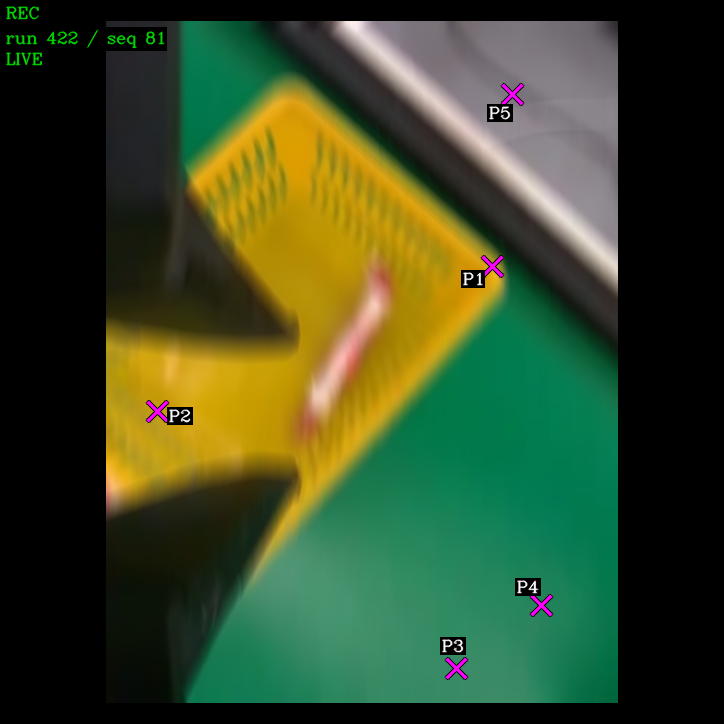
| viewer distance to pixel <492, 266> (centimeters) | 17.3 |
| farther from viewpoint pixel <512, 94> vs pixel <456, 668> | pixel <512, 94> |
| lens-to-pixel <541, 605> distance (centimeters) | 21.9 |
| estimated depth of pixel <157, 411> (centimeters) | 20.8 |
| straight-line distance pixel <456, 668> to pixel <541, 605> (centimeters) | 5.0 |
